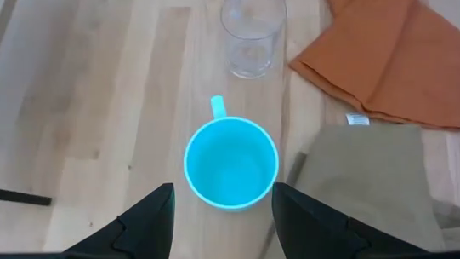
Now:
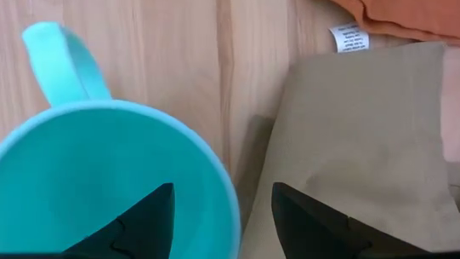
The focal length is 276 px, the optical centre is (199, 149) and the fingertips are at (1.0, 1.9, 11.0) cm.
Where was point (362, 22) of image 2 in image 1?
[362, 111]
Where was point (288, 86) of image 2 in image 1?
[317, 138]
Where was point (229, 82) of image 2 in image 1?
[285, 134]
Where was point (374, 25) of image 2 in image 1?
[370, 113]
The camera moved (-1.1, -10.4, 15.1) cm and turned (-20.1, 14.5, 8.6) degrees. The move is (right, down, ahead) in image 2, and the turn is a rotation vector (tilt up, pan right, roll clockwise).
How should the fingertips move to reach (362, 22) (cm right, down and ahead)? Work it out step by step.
Match in image 1: (362, 111)
Lens distortion: small
Corrected for the turn = (362, 111) rotated by (20.1, -14.5, -8.6) degrees = (278, -7)
Disparity in x = 278 - 362 = -84 px
Pixels from centre = 278 - 199 = 79 px
Depth = (focal length · move right - pixels from centre · move ahead) / disparity = (276 · (-1.1) - 79 · 15.1) / (-84) = (-303.6 - 1192.9) / (-84) = -1496.5 / (-84) = 17.8 cm
Right of the camera ≈ 10.7 cm
Down from the camera ≈ -8.2 cm
From the fingertips = (right, down, depth) - fingertips = (10.7, -8.2, 17.8) - (1.0, 1.9, 11.0) = (9.7, -10.1, 6.8) cm
Between the fingers? no
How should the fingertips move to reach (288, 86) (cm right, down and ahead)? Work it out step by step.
Match in image 1: (317, 138)
Lens distortion: small
Corrected for the turn = (317, 138) rotated by (20.1, -14.5, -8.6) degrees = (237, 27)
Disparity in y = 27 - 86 = -59 px
Pixels from centre = 27 - 149 = -122 px
Depth = (focal length · move down - pixels from centre · move ahead) / disparity = (276 · (-10.4) - (-122) · 15.1) / (-59) = (-2870.4 - (-1842.2)) / (-59) = -1028.2 / (-59) = 17.4 cm
Right of the camera = (x - centre x) · depth / focal length = (288 - 199) · 17.4 / 276 = 5.6 cm
Down from the camera = (y - centre y) · depth / focal length = (86 - 149) · 17.4 / 276 = -4.0 cm
From the fingertips = (right, down, depth) - fingertips = (5.6, -4.0, 17.4) - (1.0, 1.9, 11.0) = (4.6, -5.9, 6.4) cm
Between the fingers? no
